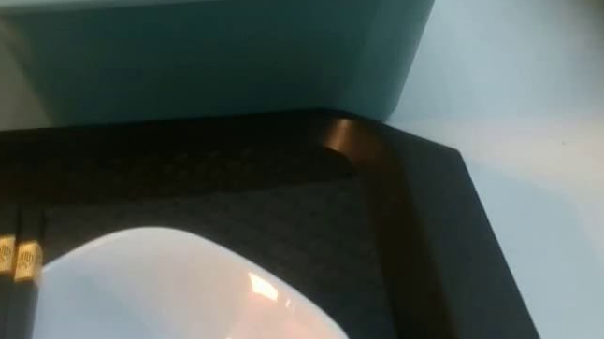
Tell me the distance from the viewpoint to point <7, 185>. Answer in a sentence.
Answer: The estimated depth of point <7, 185> from the camera is 371 millimeters.
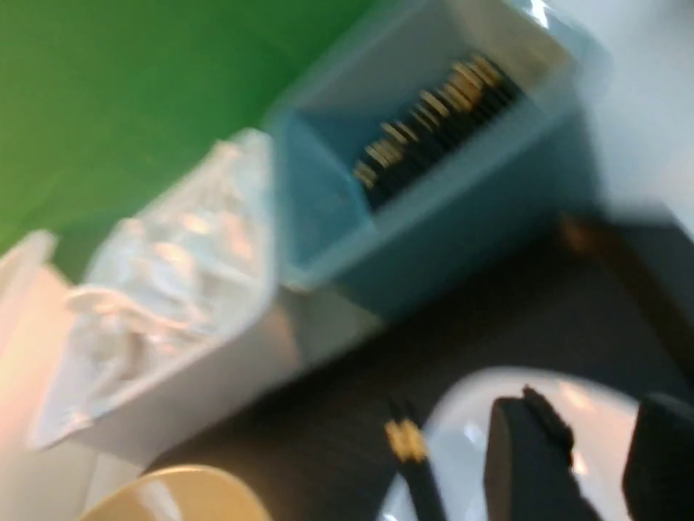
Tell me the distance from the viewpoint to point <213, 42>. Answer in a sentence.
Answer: The estimated depth of point <213, 42> from the camera is 564 millimeters.
